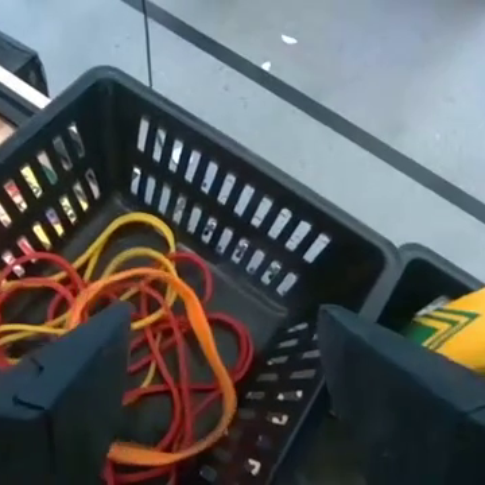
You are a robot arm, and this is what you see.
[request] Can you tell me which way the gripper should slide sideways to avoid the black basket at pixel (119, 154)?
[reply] Right.
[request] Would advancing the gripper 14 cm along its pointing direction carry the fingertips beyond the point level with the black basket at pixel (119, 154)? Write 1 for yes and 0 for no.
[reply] 1
